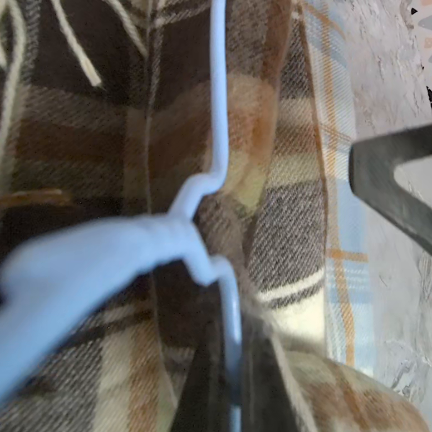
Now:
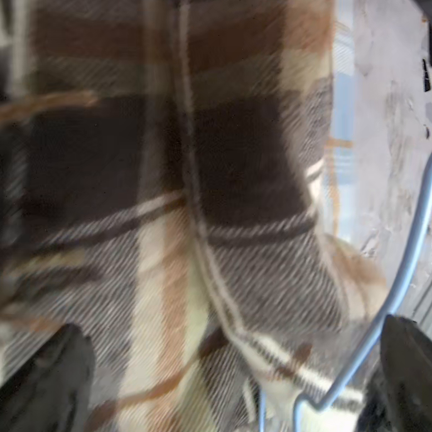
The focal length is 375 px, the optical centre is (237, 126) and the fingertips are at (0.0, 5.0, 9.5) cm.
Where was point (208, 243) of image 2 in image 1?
[164, 365]
